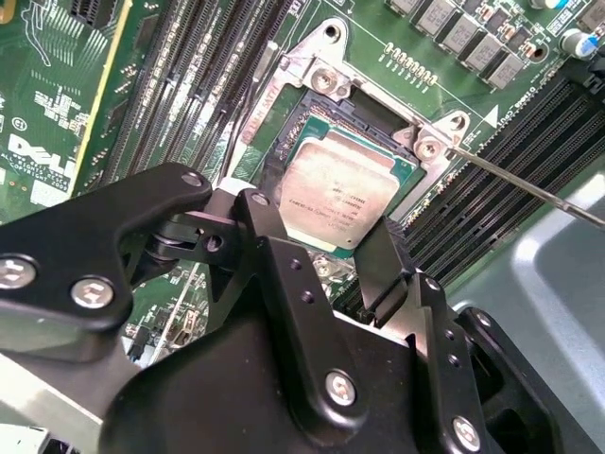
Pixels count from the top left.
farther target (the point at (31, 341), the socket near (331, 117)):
The socket near (331, 117)
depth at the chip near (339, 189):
141 mm
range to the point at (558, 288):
148 mm
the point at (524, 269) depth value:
162 mm
